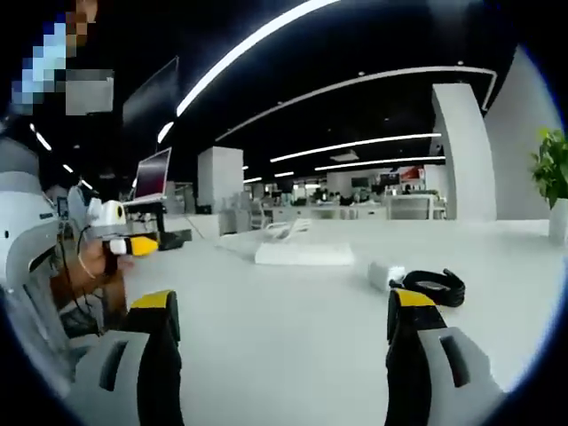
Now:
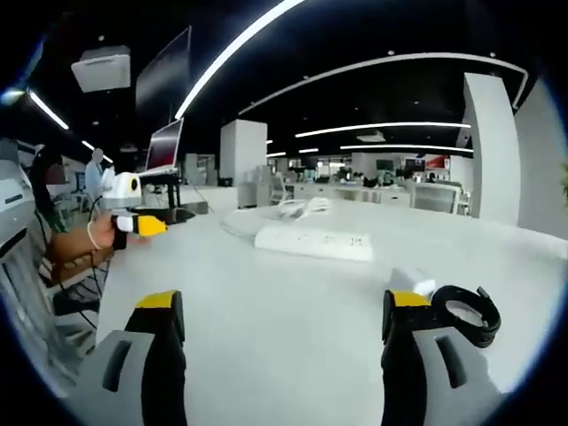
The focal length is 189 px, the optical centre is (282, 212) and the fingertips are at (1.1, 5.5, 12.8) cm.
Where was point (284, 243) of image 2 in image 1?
[275, 257]
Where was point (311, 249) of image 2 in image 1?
[302, 260]
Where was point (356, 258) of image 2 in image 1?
[340, 262]
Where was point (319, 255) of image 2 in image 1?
[306, 263]
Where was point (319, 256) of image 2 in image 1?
[306, 265]
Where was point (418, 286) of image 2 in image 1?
[390, 273]
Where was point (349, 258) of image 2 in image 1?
[334, 263]
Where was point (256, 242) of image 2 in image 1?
[251, 260]
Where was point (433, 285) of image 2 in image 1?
[403, 271]
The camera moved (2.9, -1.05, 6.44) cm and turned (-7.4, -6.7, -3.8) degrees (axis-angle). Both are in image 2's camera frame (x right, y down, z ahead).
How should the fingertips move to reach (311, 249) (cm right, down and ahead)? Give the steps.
In image 1: (302, 260)
Lens distortion: small
Corrected for the turn = (302, 260) rotated by (7.4, 6.7, 3.8) degrees = (322, 237)
Disparity in y = 237 - 249 = -12 px
Pixels from centre = 237 - 212 = 25 px
Depth = (focal length * move down - pixels from centre * move ahead) / disparity = (189 * (-1.05) - 25 * 6.44) / (-12) = (-198.45 - 161) / (-12) = -359.45 / (-12) = 30.0 cm
Right of the camera = (x - centre x) * depth / focal length = (311 - 282) * 30.0 / 189 = 4.6 cm
Down from the camera = (y - centre y) * depth / focal length = (249 - 212) * 30.0 / 189 = 5.9 cm
From the fingertips = (right, down, depth) - fingertips = (4.6, 5.9, 30.0) - (1.1, 5.5, 12.8) = (3.5, 0.4, 17.2) cm
Would closing now pinch that exact spot? no
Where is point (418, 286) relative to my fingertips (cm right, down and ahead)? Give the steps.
In image 1: (390, 273)
Lens distortion: too large to triangulate
Depth by eye ~ 13.7 cm
Right of the camera ~ 13.1 cm
Down from the camera ~ 7.1 cm
From the fingertips = (right, down, depth) - fingertips = (13.1, 7.1, 13.7) - (1.1, 5.5, 12.8) = (12.0, 1.6, 0.9) cm
Would closing now pinch that exact spot? no
